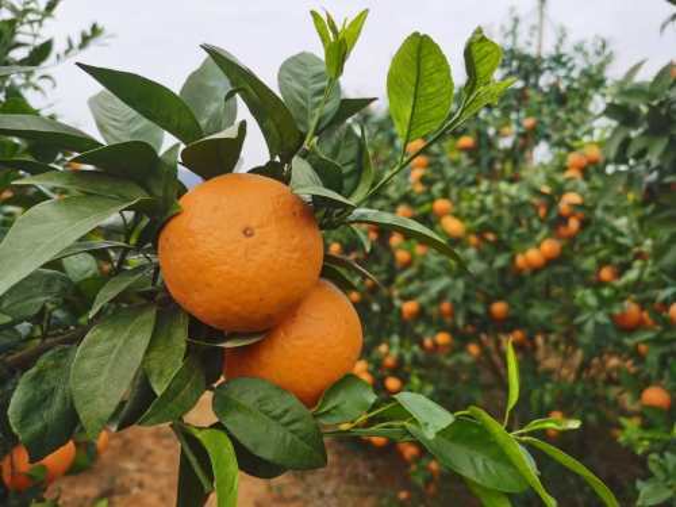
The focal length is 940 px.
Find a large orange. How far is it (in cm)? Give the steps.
Pixel: (241, 252)
Edge pixels: (165, 279), (317, 225)
Span in pixels = √((317 - 165)² + (279 - 225)²) = 161 px
Actual span ≈ 7.3 cm
Depth = focal length × actual span / span in pixels = 940 × 7.3 / 161 = 42.6 cm
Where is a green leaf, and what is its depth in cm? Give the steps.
Pixel: (108, 364)
Edge pixels: (83, 425), (137, 307)
Span in pixels = √((137 - 83)² + (425 - 307)²) = 130 px
Actual span ≈ 5.7 cm
Depth = focal length × actual span / span in pixels = 940 × 5.7 / 130 = 41.2 cm
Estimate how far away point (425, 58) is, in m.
0.432
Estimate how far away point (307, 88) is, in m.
0.493
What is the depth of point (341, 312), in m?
0.464
